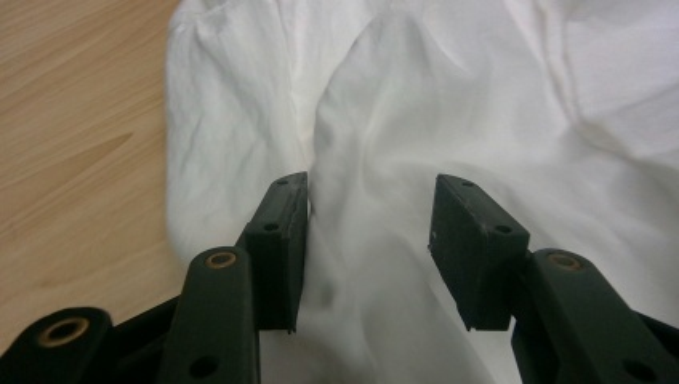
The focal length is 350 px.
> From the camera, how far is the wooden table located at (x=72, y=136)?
17.7 centimetres.
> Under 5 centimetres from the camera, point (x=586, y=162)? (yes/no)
No.
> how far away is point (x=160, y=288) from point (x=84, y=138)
Approximately 9.6 centimetres.
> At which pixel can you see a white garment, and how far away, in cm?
(x=449, y=103), 13.2 centimetres
